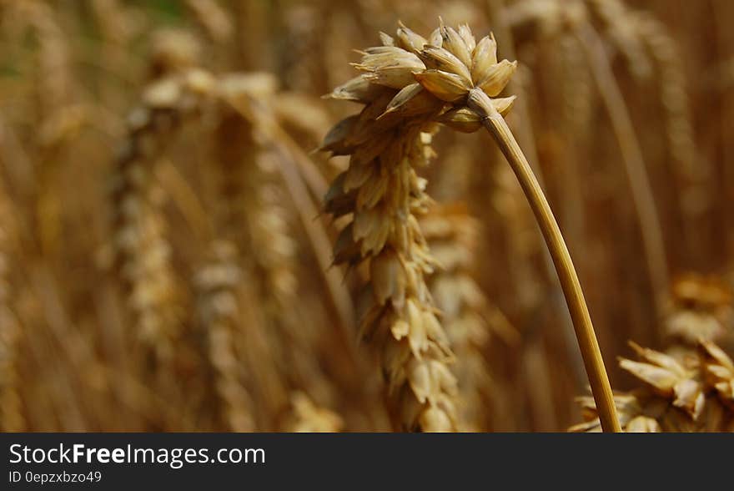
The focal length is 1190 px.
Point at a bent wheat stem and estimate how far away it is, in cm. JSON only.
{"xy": [555, 254], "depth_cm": 21.9}
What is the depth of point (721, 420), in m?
0.254
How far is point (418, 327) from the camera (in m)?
0.260
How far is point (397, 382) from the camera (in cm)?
26.5
